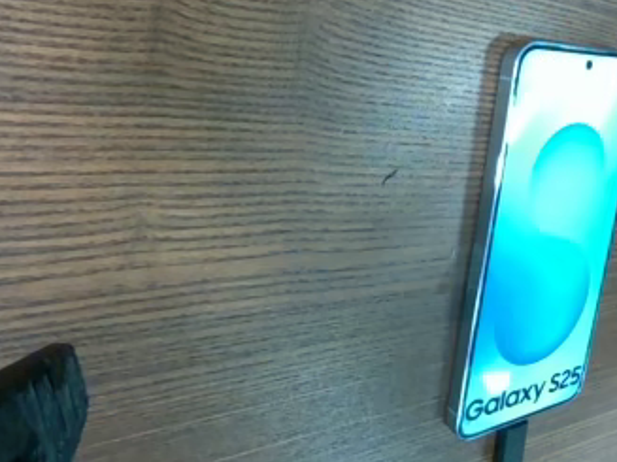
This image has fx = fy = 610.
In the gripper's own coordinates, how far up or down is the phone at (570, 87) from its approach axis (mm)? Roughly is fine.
4 millimetres up
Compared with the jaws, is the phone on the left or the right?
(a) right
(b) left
a
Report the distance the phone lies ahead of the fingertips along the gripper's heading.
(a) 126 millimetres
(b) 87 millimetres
a
